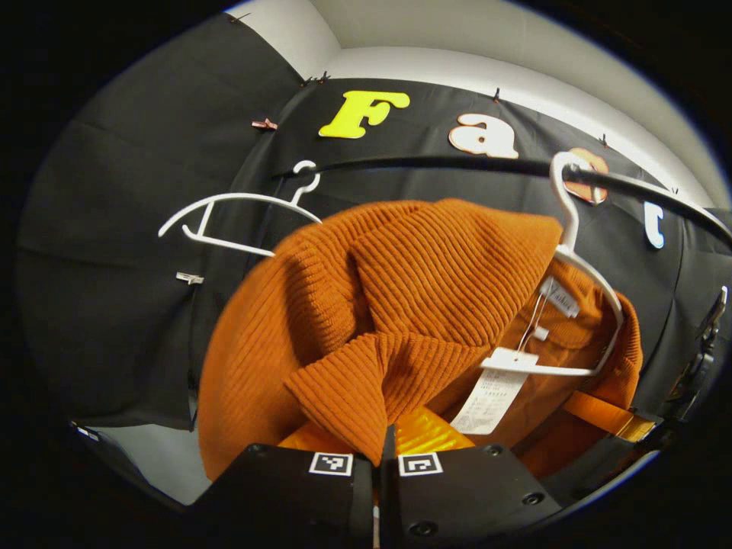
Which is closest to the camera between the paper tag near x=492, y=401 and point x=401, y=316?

Point x=401, y=316

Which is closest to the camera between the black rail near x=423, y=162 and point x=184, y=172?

The black rail near x=423, y=162

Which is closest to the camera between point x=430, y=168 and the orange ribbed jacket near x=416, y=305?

The orange ribbed jacket near x=416, y=305

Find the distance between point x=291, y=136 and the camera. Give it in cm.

Approximately 76.0 cm

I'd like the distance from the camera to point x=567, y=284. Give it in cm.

Approximately 13.6 cm

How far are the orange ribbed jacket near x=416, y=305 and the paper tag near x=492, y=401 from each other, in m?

Approximately 0.131 m

